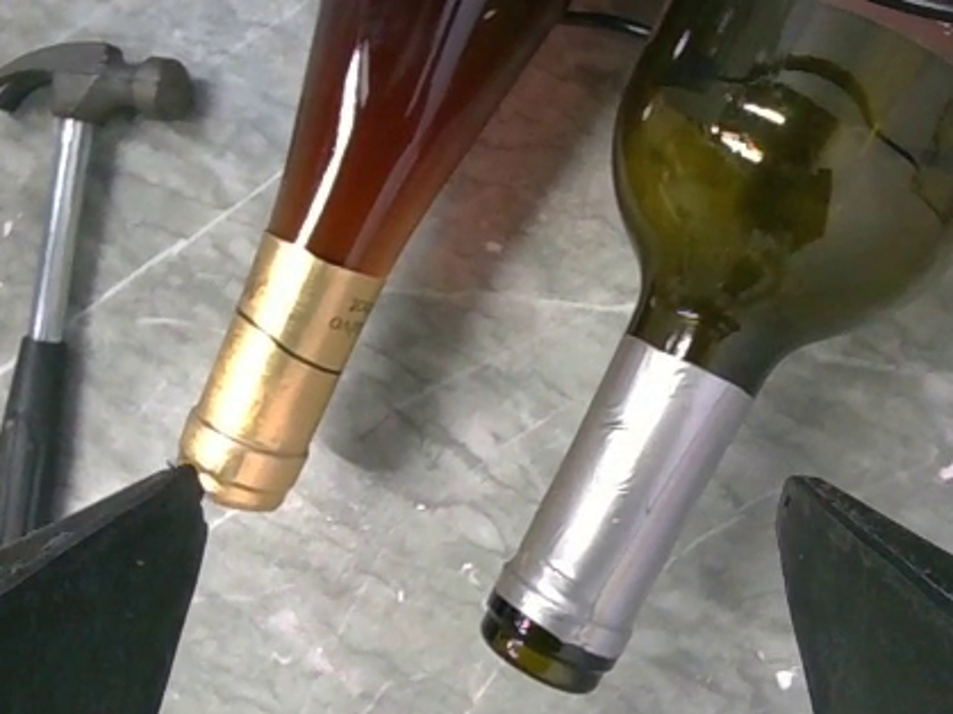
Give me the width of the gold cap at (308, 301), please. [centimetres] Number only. 2.6
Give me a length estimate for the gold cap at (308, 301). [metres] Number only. 0.060
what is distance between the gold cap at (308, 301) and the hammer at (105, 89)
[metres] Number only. 0.109
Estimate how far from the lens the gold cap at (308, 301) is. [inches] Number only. 8.7
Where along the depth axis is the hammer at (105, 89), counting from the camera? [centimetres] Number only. 27.6
